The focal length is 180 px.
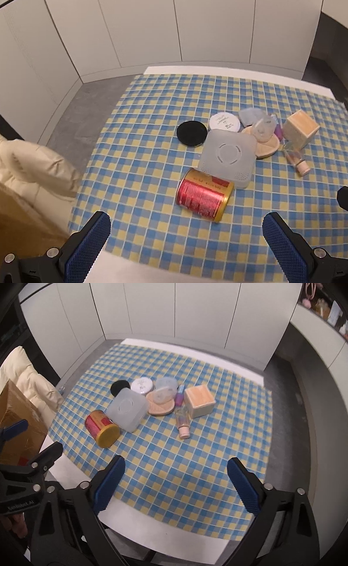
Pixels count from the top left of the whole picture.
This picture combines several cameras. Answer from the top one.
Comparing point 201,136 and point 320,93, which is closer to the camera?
point 201,136

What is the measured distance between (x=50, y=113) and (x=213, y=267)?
137.8 cm

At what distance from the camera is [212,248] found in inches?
8.19

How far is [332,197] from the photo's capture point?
20.9 cm

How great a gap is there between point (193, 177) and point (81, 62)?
1.486m

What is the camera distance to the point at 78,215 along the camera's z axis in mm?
261

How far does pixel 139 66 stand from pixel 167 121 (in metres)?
1.094

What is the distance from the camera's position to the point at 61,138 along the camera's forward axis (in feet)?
3.525

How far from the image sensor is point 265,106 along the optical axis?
0.347m

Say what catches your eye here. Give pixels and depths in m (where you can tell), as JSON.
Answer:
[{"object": "cream cushion", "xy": [19, 163]}, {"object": "translucent square container", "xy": [227, 159], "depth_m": 0.251}, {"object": "gold lid", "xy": [225, 203], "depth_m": 0.193}]

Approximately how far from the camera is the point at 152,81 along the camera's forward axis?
44.8cm

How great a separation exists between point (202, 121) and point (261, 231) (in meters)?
0.218

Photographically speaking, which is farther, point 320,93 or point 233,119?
point 320,93

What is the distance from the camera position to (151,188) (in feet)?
0.900

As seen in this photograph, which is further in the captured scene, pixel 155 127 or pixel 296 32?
pixel 296 32

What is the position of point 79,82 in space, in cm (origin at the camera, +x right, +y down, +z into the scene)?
(-83.3, -54.0, 138.3)

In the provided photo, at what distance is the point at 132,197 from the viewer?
0.885 ft

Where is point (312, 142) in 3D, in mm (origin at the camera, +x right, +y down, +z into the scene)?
(268, -6, 278)
